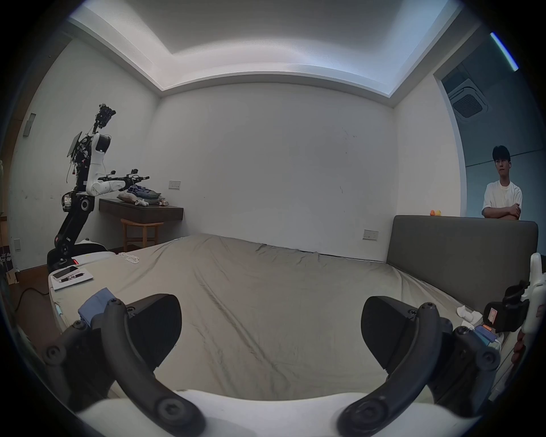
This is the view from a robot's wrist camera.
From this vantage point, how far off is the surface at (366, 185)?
141 centimeters
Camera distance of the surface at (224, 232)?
156 centimeters
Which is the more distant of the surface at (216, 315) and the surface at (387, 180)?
The surface at (387, 180)
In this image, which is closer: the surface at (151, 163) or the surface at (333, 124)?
The surface at (333, 124)
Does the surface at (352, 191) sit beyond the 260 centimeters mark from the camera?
No
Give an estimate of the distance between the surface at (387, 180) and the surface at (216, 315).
180 centimeters
